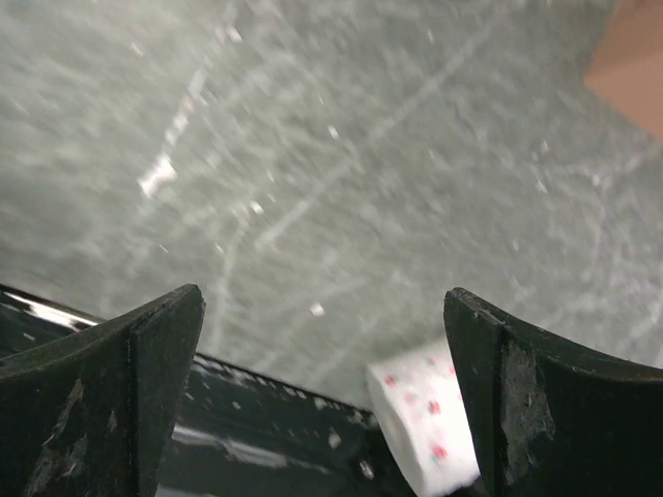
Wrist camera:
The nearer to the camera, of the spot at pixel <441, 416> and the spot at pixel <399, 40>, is the spot at pixel <441, 416>.
